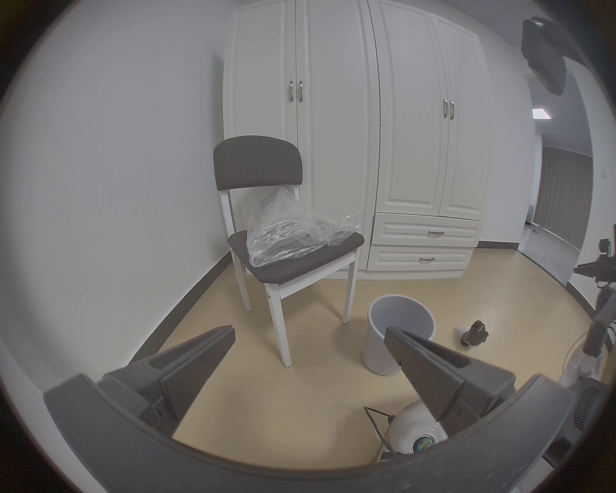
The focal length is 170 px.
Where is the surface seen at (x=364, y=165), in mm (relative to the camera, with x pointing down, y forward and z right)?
(-399, 742, 276)

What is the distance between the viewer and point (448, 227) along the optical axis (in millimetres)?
802

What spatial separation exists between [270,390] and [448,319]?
90.1cm

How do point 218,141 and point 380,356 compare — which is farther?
point 218,141

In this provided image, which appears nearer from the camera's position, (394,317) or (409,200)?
(394,317)

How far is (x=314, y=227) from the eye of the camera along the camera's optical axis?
0.426 meters

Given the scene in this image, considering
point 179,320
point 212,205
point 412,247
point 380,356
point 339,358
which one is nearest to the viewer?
point 380,356

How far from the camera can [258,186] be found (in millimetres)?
640

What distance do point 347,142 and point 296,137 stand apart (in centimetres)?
24.7

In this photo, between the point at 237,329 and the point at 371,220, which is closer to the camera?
the point at 237,329

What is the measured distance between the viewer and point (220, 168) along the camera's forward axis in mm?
511

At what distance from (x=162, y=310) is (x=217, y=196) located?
813mm

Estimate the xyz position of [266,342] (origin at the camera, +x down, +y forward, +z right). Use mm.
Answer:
(409, 644, -176)

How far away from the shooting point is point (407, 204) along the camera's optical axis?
0.794 meters

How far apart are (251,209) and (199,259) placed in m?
0.450

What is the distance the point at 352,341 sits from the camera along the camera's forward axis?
63.8 cm

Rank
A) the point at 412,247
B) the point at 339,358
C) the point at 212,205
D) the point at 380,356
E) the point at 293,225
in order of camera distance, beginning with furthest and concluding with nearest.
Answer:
1. the point at 212,205
2. the point at 412,247
3. the point at 339,358
4. the point at 380,356
5. the point at 293,225

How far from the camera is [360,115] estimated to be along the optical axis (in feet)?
2.086

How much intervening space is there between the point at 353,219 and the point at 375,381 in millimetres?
587

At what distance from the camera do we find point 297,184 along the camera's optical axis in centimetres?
76.4

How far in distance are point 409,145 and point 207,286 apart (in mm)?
1413

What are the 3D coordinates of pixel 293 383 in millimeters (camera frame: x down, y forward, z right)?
(483, 488, -52)

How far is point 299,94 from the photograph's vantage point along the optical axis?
2.009 ft
